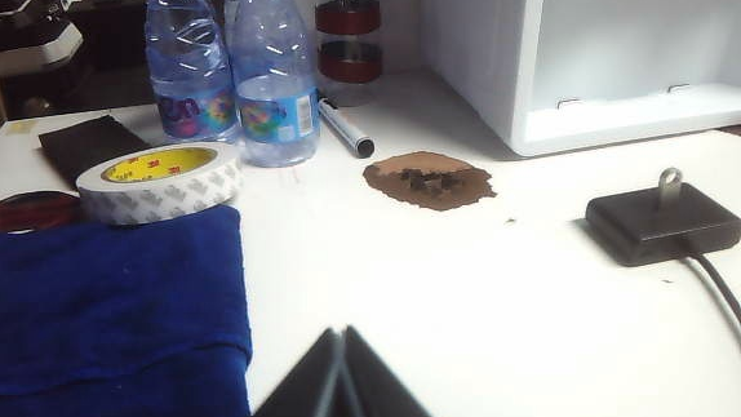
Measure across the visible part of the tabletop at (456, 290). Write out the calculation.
Physical size ≈ 27.1 cm
Edges: (248, 290), (714, 290)
Apparent size = 714 − 248 = 466 px
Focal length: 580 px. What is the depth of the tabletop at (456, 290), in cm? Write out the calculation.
Distance from the camera = focal length × physical size ÷ apparent size = 580 × 27.1 ÷ 466 = 33.7 cm
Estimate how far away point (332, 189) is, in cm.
46.2
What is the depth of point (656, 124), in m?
0.479
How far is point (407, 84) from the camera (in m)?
0.636
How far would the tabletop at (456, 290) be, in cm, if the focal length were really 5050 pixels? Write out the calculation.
Distance from the camera = focal length × physical size ÷ apparent size = 5050 × 27.1 ÷ 466 = 293.7 cm
